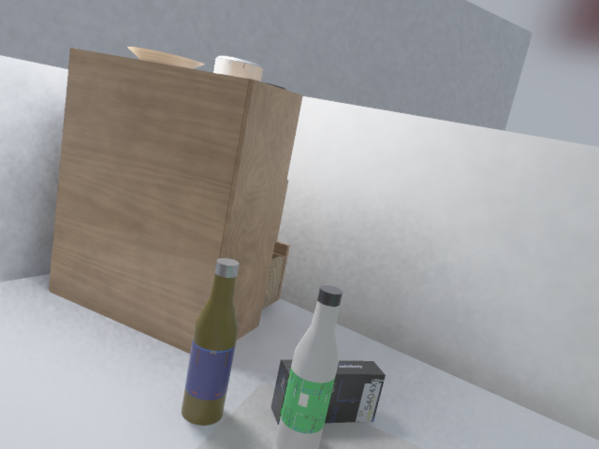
Which is the more distant of the bottle at (212, 350) and the can at (238, 67)?

can

What's the as-the-crow-flies distance from the bottle at (212, 350) to the surface at (132, 297), in centimeters? Roughly is fine. Just the number.

31

Camera distance of the surface at (504, 166), in centimeters? Roughly is fine. Just the number.

93

How far does the camera sit from the plate at (165, 58), in centimeters? Roughly is fine. Just the number.

84

